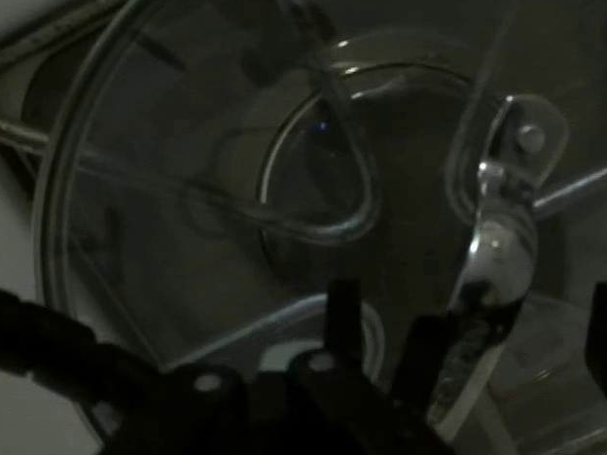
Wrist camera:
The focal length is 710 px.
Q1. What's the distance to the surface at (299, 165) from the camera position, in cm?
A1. approx. 23.8 cm

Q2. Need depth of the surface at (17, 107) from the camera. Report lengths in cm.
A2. approx. 23.7 cm

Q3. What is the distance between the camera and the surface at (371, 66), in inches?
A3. approx. 8.8 in

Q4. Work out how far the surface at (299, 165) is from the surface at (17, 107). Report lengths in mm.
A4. approx. 92 mm

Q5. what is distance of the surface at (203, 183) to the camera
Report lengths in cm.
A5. approx. 24.1 cm

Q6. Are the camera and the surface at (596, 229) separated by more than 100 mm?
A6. yes

